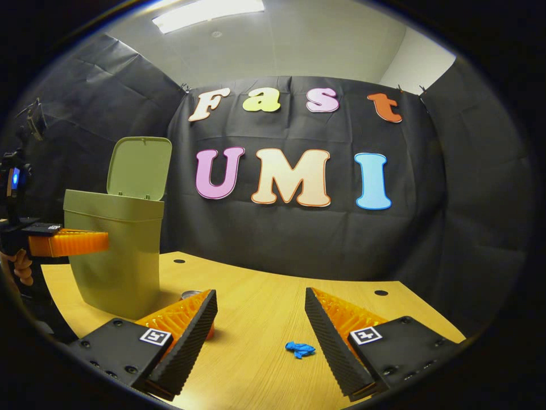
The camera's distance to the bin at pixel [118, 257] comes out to 224 millimetres.
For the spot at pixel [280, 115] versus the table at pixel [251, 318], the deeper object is the spot at pixel [280, 115].
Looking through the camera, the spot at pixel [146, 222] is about 289 millimetres away.
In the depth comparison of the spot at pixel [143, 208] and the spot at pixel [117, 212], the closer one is the spot at pixel [117, 212].
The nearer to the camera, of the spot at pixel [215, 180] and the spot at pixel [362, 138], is the spot at pixel [362, 138].
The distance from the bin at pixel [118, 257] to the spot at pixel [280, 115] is 990 millimetres.
